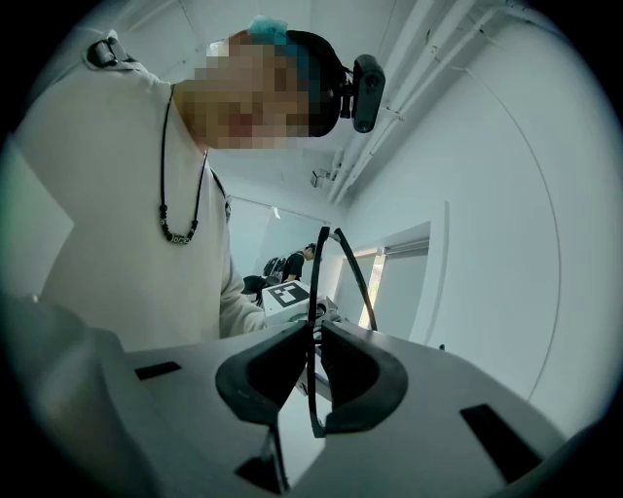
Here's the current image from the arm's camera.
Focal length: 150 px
### Which is at a greater distance from the camera, the spot at pixel (281, 184) or the spot at pixel (377, 302)?
spot at pixel (281, 184)

### Can you tell me whether the spot at pixel (421, 192) or the spot at pixel (343, 144) is closer to the camera?
spot at pixel (421, 192)

### Need the closer of the spot at pixel (338, 154) and the spot at pixel (315, 216) to the camera.
spot at pixel (338, 154)

### What is the distance between the camera and the spot at pixel (296, 237) in centimeters?
247

### I want to know how far the spot at pixel (343, 144) is from the spot at pixel (315, 216). Answer in centimeters.
122

